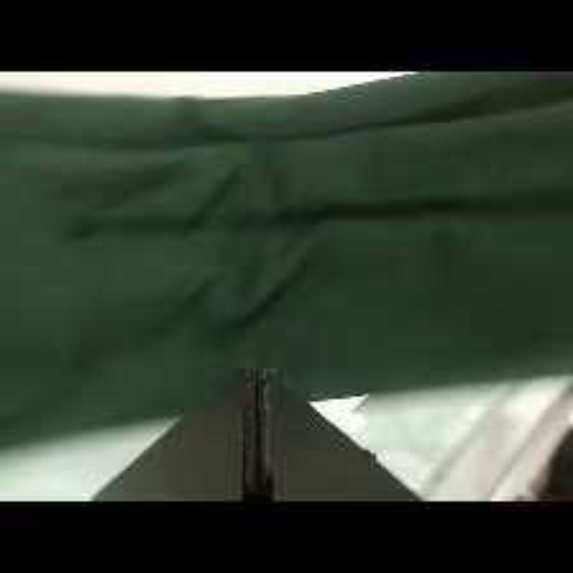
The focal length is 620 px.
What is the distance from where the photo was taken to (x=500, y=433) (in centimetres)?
49.8

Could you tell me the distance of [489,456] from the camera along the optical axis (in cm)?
49.0
